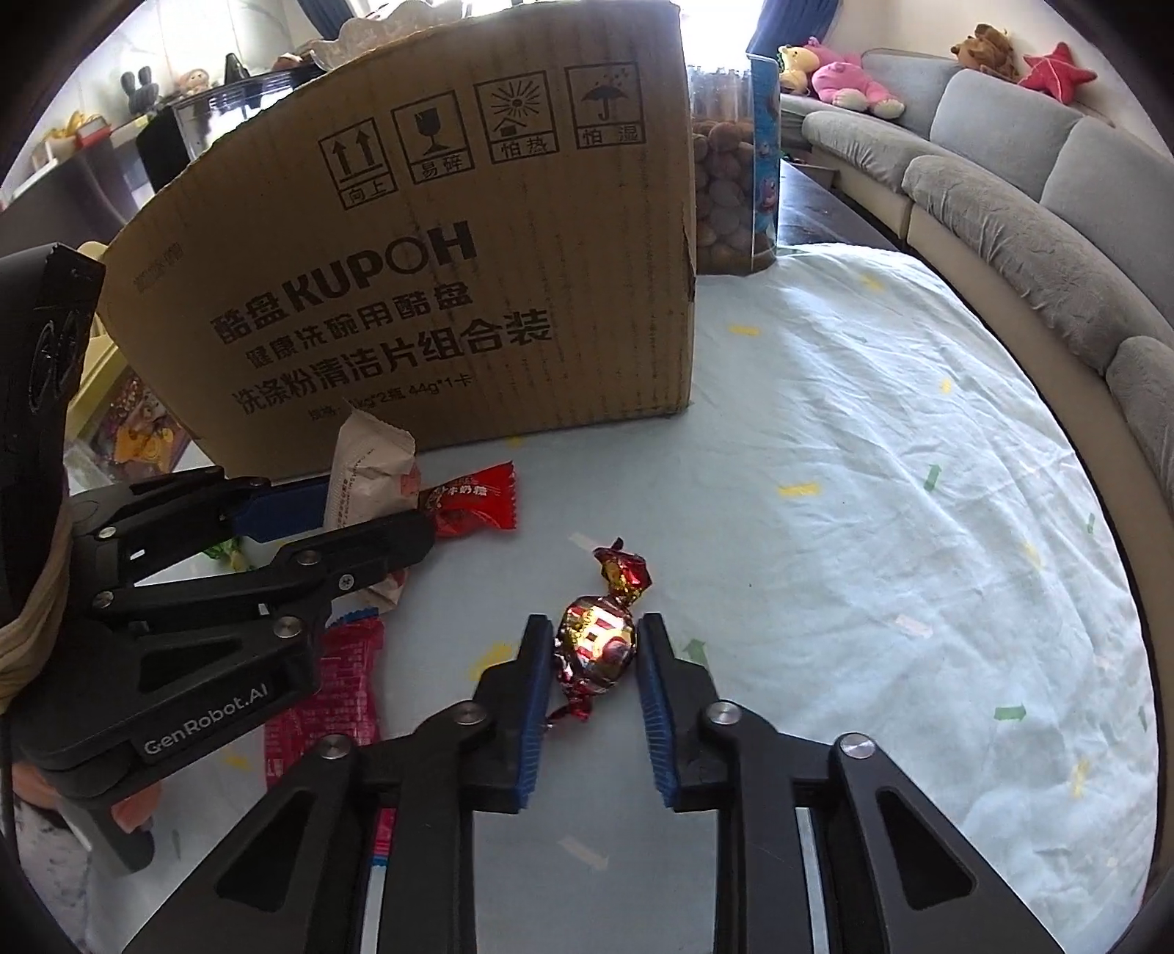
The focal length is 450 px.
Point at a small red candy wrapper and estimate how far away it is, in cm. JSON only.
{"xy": [470, 503], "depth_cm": 14.9}
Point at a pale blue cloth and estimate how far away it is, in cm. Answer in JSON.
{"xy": [881, 514], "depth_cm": 13.8}
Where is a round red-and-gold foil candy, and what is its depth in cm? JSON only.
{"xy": [596, 637], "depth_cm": 11.4}
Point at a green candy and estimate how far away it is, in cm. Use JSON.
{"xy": [224, 553], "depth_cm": 16.3}
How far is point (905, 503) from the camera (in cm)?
13.8
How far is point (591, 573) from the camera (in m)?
0.141
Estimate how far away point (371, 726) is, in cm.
10.9
